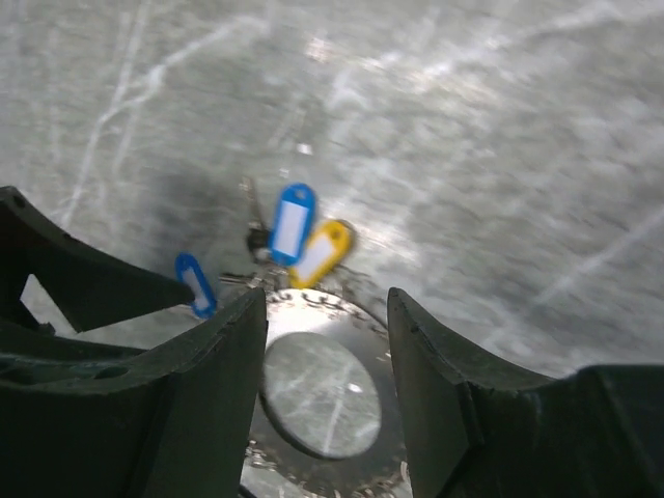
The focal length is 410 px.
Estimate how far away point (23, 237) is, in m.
0.221
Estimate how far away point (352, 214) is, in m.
0.221
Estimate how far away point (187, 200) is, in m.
0.274
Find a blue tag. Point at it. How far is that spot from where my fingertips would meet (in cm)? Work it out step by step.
Where the fingertips would meet: pixel (324, 297), depth ≈ 14.9 cm
Blue tag: pixel (296, 206), depth ≈ 23.2 cm
Ahead = object depth - fingertip depth = 23.2 - 14.9 = 8.3 cm
Right of the fingertips ≈ -1.9 cm
Down from the fingertips ≈ -4.1 cm
Distance = √(ahead² + right² + down²) = √(8.3² + (-1.9)² + (-4.1)²) = 9.5 cm
